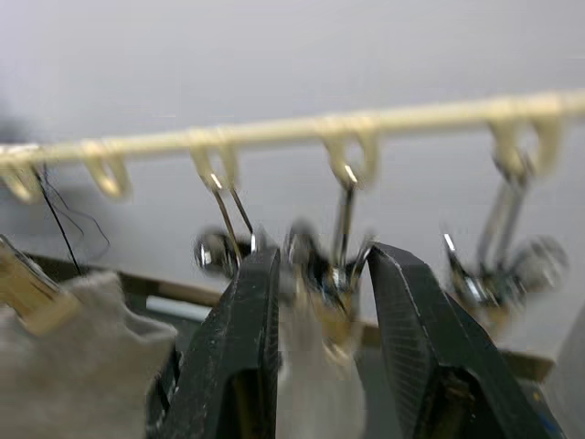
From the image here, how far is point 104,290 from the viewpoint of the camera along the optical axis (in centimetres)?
19.3

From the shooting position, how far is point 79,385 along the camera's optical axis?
0.634 ft

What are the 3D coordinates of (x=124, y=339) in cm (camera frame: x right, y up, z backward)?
(-9.7, -7.1, -20.5)

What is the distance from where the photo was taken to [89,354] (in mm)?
192

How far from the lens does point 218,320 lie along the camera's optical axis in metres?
0.069

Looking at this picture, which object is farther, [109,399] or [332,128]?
[109,399]

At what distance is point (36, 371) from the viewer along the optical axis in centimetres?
17.8

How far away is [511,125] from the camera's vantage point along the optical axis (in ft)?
0.355

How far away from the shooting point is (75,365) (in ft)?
0.619

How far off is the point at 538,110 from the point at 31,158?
0.569 feet

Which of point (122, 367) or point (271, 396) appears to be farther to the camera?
point (122, 367)

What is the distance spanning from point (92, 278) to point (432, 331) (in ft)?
0.604

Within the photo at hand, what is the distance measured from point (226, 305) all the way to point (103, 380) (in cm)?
17.7

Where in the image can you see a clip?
[340, 266]

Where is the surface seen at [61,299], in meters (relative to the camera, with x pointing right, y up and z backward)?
(-0.116, -0.041, -0.178)

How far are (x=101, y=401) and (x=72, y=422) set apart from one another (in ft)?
0.053

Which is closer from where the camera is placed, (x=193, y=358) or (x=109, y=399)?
(x=193, y=358)

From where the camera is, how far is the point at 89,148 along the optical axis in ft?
0.406
